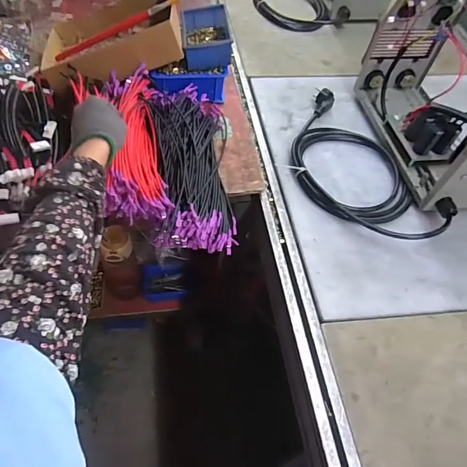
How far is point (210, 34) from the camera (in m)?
0.736
